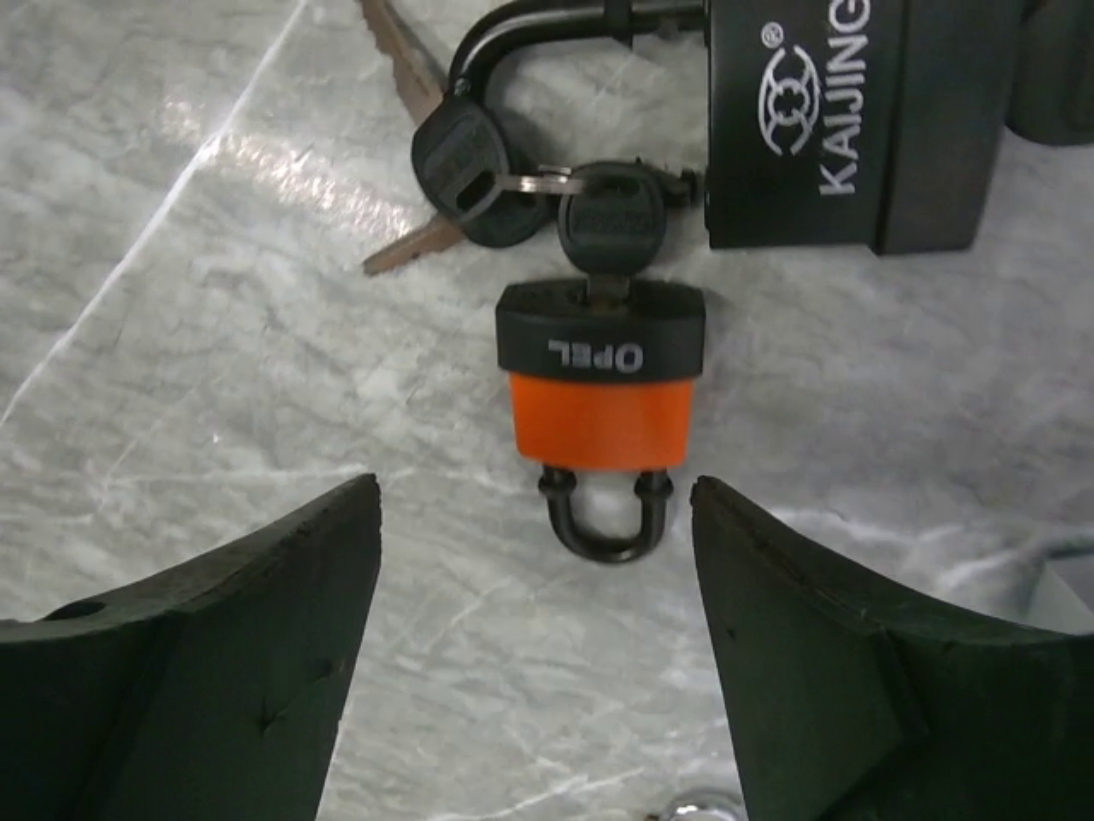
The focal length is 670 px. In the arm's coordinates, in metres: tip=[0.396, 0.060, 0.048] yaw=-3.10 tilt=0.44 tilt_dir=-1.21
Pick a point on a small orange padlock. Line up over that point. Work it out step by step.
Small orange padlock: pixel (602, 372)
Where the gripper would land: (546, 458)
Gap right in the image ≈ 0.013 m
Gap up in the image ≈ 0.025 m
Image right, in the arm's axes = (cos(yaw), sin(yaw)) = (cos(-3.10), sin(-3.10)) = (-0.999, -0.042)
Image up, in the arm's axes = (-sin(yaw), cos(yaw)) = (0.042, -0.999)
Move = gap right · image right + gap up · image up = 0.013 · (-0.999, -0.042) + 0.025 · (0.042, -0.999) = (-0.012, -0.026) m
Goal = tip + move = (0.396, 0.060) + (-0.012, -0.026) = (0.384, 0.034) m
Distance to move = √((-0.012)² + (-0.026)²) = 0.029 m
Already lined up (within 0.02 m)? 0.029 ≥ 0.02, so no
